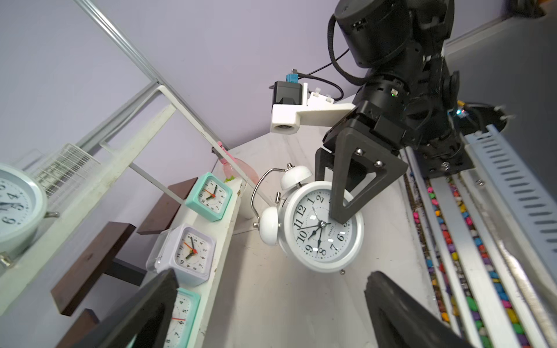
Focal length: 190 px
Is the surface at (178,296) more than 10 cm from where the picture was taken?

Yes.

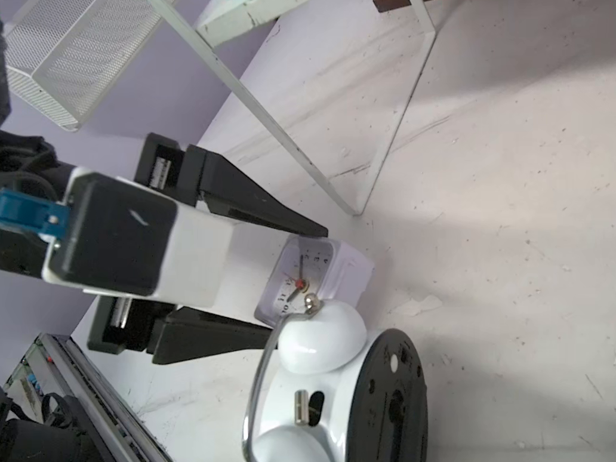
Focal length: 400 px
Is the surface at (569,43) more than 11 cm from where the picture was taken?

Yes.

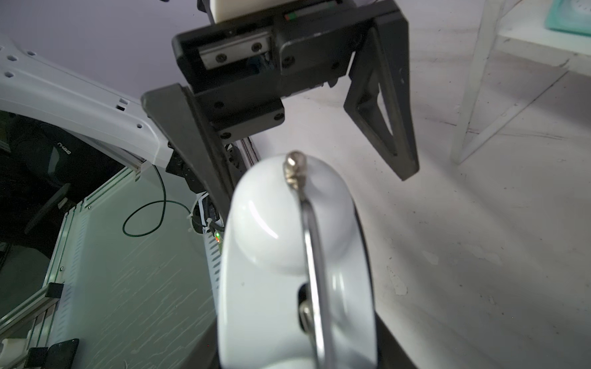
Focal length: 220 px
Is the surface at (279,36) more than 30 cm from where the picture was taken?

No.

